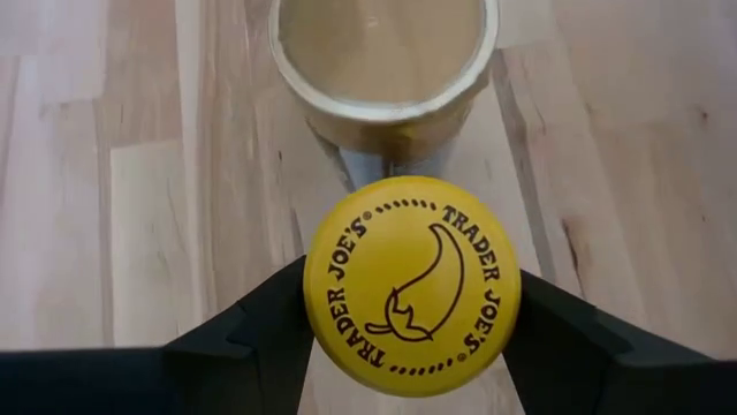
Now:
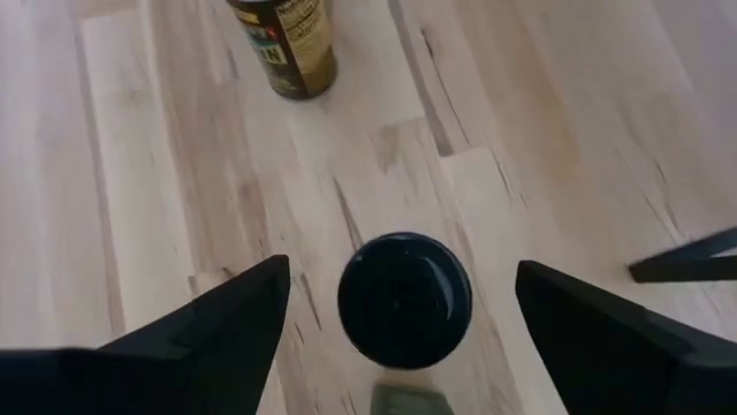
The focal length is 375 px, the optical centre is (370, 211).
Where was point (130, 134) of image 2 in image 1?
[156, 322]
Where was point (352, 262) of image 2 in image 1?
moved
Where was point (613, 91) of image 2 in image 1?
out of view
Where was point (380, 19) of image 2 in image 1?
[506, 198]
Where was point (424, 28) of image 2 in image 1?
[567, 221]
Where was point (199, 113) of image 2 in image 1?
hidden
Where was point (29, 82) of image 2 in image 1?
[37, 228]
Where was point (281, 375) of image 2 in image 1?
out of view
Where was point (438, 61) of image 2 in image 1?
[584, 273]
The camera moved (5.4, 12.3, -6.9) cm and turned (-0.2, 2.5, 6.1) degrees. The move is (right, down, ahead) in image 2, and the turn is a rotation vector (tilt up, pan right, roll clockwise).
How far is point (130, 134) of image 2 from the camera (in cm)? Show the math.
Match in image 1: (156, 322)
Lens distortion: small
With the camera's turn undone = (156, 322) rotated by (0.2, -2.5, -6.1) degrees = (147, 347)
Disparity in y = 347 - 134 = 213 px
Pixels from centre = 347 - 211 = 136 px
Depth = (focal length * move down - pixels from centre * move ahead) / disparity = (375 * 12.3 - 136 * (-6.9)) / 213 = (4612.5 - (-938.4)) / 213 = 5550.9 / 213 = 26.1 cm
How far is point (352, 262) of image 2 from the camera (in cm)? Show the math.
Match in image 1: it moved, so can't triangulate
Depth: about 12.5 cm
